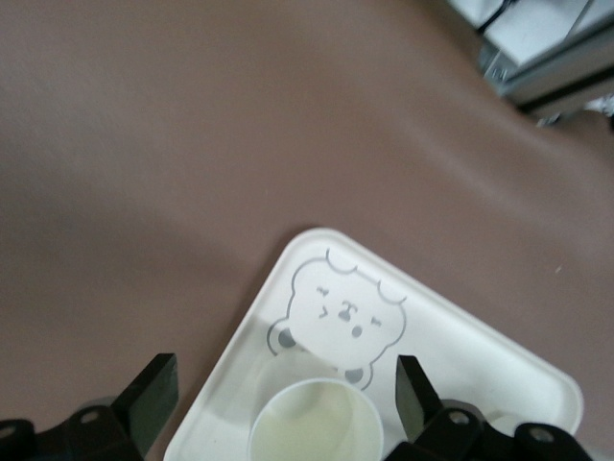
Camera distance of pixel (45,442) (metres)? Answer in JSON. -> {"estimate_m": 0.102}
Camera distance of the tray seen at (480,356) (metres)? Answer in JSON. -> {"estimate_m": 0.312}
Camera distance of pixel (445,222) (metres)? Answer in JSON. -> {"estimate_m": 0.310}
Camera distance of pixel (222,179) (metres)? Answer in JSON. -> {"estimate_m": 0.273}
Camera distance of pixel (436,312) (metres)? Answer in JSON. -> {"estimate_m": 0.303}
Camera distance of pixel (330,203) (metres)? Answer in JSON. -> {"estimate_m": 0.290}
